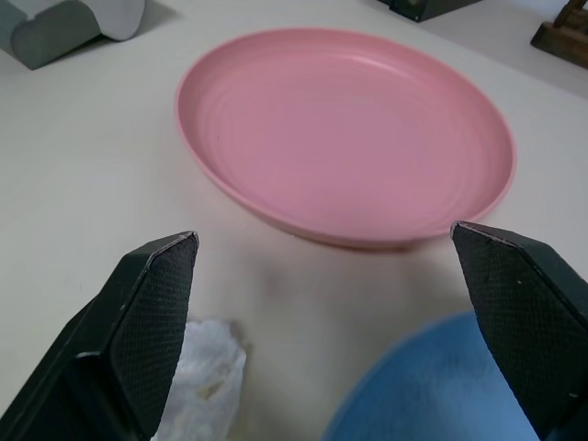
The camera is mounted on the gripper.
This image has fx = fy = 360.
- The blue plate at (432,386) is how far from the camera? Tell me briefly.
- In this image, the depth of the blue plate at (432,386) is roughly 123 millimetres.
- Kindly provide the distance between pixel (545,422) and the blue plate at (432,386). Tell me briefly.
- The actual distance between pixel (545,422) and the blue plate at (432,386) is close to 61 millimetres.
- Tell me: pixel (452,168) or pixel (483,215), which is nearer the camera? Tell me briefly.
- Between pixel (452,168) and pixel (483,215), the one that comes first in depth is pixel (483,215).
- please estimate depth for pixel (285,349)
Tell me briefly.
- Pixel (285,349) lies at roughly 139 millimetres from the camera.
